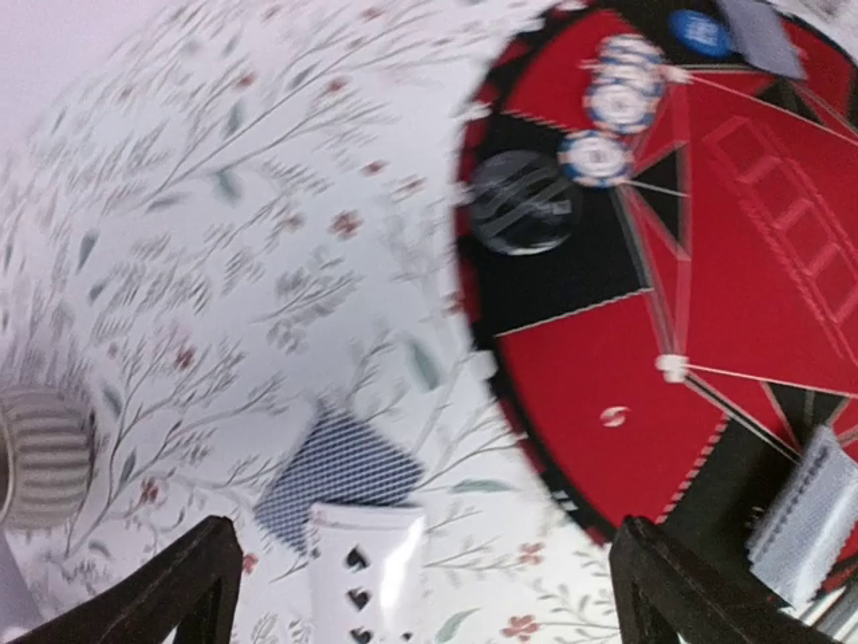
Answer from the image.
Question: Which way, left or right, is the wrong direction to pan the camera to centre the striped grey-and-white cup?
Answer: right

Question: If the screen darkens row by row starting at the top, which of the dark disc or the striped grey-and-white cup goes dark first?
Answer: the dark disc

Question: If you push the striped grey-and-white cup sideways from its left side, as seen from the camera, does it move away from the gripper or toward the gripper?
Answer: toward the gripper

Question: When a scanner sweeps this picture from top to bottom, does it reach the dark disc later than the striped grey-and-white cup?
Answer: no

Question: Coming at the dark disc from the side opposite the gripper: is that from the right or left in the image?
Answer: right

